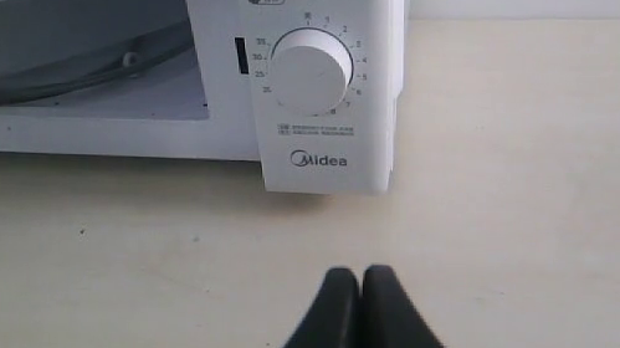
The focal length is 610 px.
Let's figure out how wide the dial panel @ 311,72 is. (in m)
0.044 m
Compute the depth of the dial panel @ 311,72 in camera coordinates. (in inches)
12.8 in
